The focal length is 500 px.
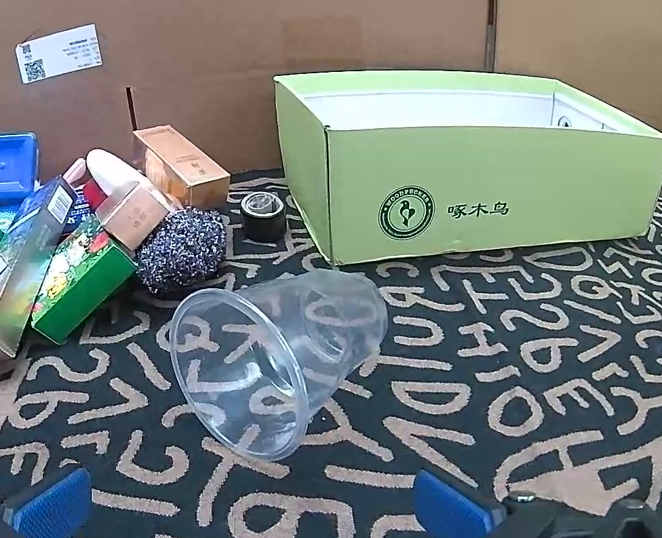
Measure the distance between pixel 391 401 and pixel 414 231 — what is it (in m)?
0.129

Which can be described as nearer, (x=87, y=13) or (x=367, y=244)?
(x=367, y=244)

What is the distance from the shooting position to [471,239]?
0.330 metres

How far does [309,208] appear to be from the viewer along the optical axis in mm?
345

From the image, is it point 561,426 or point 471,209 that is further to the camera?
point 471,209

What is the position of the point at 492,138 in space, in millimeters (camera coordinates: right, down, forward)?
(99, -81, 291)

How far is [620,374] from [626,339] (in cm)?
3.5

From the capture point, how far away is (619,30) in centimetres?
43.9

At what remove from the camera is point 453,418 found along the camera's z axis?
0.689ft

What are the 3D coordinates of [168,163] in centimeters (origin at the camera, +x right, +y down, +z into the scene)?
(-10.4, -7.2, 31.6)

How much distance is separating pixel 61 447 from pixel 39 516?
125 millimetres

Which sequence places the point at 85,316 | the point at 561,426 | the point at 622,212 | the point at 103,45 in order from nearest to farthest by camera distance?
the point at 561,426, the point at 85,316, the point at 622,212, the point at 103,45

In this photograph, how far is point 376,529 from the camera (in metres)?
0.161

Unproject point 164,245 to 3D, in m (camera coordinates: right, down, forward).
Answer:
(-0.089, -0.014, 0.262)

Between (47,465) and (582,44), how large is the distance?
0.573 m

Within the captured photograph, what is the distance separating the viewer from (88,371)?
0.739 feet

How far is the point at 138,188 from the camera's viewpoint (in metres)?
0.255

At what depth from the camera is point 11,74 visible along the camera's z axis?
38.4 centimetres

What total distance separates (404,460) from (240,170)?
0.359 m

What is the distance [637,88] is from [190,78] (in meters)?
0.480

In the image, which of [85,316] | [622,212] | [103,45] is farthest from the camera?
[103,45]

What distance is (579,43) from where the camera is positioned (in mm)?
448

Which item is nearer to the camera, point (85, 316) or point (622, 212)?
point (85, 316)
